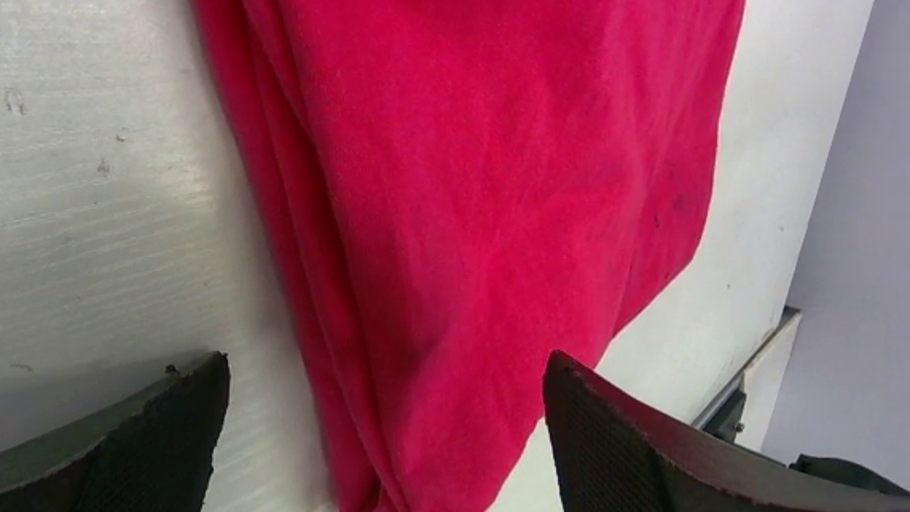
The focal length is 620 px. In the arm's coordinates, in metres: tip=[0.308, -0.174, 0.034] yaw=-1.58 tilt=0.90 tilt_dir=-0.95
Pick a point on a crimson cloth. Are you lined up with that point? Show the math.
Crimson cloth: at (472, 90)
Where the gripper would land if lowered vertically: (357, 383)
Gap right in the image ~ 0.035 m
Gap up in the image ~ 0.067 m
Image right, in the arm's axes = (cos(yaw), sin(yaw)) = (cos(-1.58), sin(-1.58)) = (-0.009, -1.000)
Image up, in the arm's axes = (-sin(yaw), cos(yaw)) = (1.000, -0.009)
Move = gap right * image right + gap up * image up = 0.035 * (-0.009, -1.000) + 0.067 * (1.000, -0.009) = (0.067, -0.036) m
New position = tip + move = (0.308, -0.174) + (0.067, -0.036) = (0.375, -0.210) m
Distance to move = sqrt(0.067**2 + (-0.036)**2) = 0.076 m
Lined up (within 0.02 m)? 0.076 >= 0.02, so no
